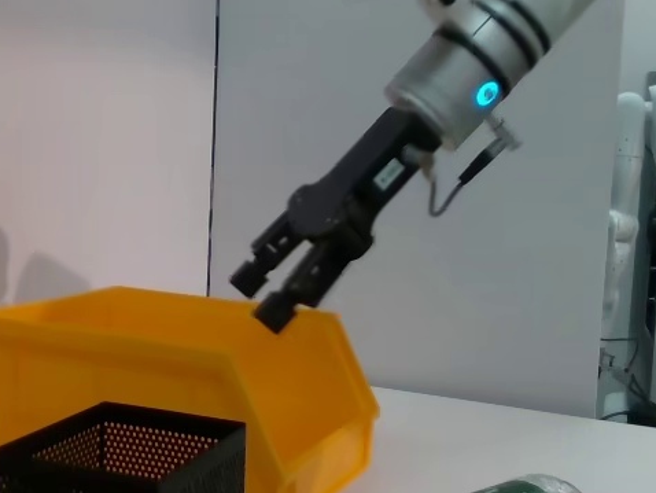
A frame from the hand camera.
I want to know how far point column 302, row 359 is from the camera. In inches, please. 21.9 in
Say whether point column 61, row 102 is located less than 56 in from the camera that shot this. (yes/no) yes
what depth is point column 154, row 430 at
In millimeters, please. 366 mm
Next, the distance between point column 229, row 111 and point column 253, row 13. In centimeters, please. 10.4 cm
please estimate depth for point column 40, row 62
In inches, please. 25.3 in
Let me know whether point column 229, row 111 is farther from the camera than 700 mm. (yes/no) yes
